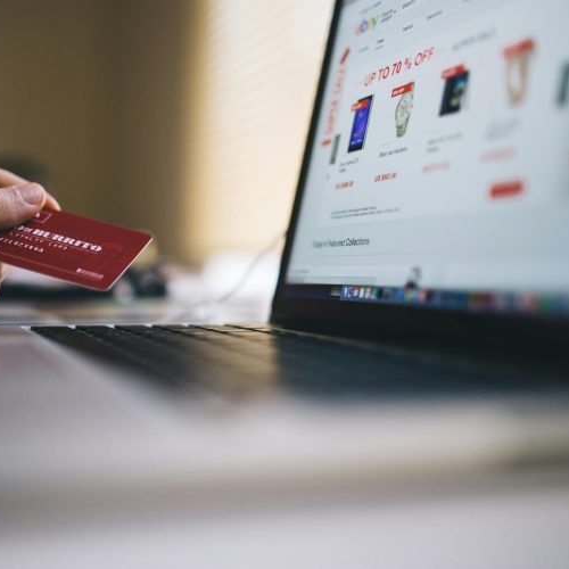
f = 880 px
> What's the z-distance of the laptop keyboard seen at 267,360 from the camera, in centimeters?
33.0 centimeters
